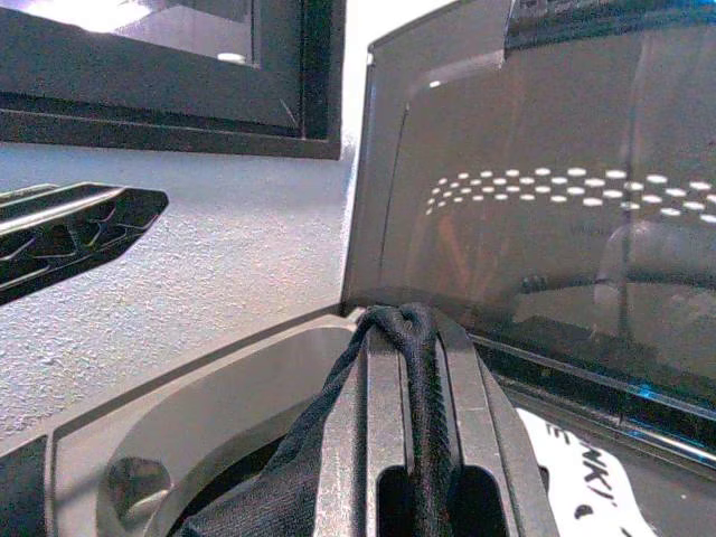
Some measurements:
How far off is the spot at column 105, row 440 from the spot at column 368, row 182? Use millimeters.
287
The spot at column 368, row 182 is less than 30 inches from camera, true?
Yes.
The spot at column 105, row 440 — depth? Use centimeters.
27.2
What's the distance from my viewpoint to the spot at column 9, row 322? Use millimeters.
370
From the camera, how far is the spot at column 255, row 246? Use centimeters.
54.9
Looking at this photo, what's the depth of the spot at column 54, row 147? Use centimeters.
36.5
